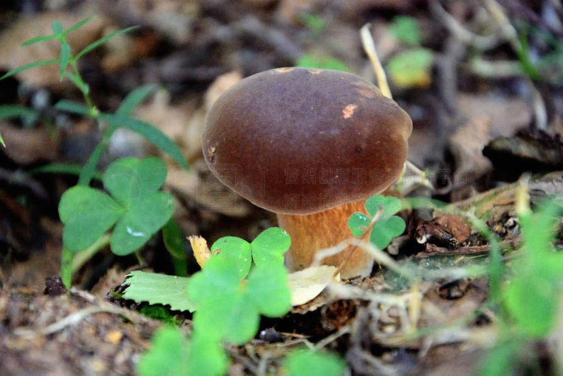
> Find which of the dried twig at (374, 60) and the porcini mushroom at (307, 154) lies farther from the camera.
The dried twig
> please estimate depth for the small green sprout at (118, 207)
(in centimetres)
14.8 centimetres
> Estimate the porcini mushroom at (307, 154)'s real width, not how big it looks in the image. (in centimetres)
4.4 centimetres
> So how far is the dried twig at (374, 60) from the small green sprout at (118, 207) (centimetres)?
7.2 centimetres
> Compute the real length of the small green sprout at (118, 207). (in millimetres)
27 millimetres
